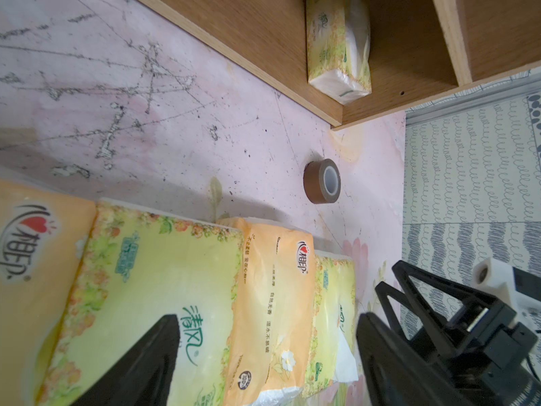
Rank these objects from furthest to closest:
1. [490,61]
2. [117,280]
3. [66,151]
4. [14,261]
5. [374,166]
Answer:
[374,166], [490,61], [66,151], [117,280], [14,261]

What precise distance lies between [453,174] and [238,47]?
0.692m

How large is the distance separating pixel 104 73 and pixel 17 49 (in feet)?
0.134

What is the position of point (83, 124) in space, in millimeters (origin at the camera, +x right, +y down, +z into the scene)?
(-121, -48, 145)

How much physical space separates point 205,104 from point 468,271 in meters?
0.674

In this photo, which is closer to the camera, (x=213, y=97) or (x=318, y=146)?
(x=213, y=97)

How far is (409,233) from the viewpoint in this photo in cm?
66.4

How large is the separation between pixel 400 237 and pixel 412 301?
1.380ft

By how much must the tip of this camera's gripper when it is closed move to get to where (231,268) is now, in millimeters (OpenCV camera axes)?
(-26, -6, 60)

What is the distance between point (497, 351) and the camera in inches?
7.21

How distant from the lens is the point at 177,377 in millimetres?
126

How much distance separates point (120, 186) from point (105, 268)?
0.071 m

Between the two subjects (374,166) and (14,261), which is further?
(374,166)

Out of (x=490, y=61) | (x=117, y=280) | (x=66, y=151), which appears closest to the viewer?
(x=117, y=280)

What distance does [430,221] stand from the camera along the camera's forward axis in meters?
0.638

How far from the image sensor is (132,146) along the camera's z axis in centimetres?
16.4

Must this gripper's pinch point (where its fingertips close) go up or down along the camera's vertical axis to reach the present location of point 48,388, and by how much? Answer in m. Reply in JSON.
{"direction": "down", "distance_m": 0.021}

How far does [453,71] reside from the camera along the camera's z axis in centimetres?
25.8

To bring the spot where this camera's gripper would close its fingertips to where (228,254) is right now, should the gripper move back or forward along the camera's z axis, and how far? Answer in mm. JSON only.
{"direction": "forward", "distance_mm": 59}

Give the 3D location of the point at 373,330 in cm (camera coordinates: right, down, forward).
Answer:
(3.8, 4.4, 8.6)

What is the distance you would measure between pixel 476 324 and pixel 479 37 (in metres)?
0.274

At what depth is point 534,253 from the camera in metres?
0.488

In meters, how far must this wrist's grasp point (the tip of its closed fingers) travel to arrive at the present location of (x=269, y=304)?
0.094

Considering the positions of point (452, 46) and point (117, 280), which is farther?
point (452, 46)

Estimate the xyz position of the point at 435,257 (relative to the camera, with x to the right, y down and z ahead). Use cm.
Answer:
(43.1, 13.2, 60.3)

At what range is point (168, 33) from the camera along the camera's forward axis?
188 millimetres

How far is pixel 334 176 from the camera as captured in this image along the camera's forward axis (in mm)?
319
